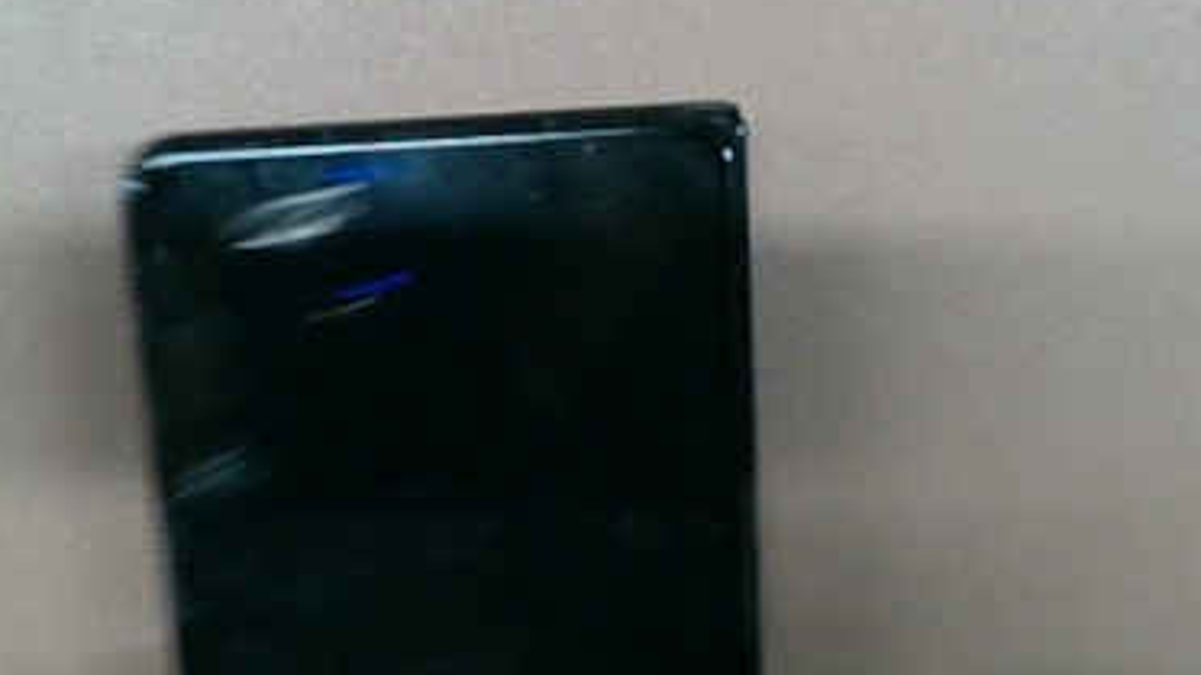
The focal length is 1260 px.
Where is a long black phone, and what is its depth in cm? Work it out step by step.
Pixel: (447, 347)
Edges: (177, 600), (755, 583)
Size in pixels = sqrt((755 - 177)^2 + (600 - 583)^2) = 578 px
True size: about 6.3 cm
Depth = focal length * true size / size in pixels = 1260 * 6.3 / 578 = 13.7 cm
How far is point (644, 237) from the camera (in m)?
0.129
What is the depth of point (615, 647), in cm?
13.6
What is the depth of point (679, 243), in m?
0.129
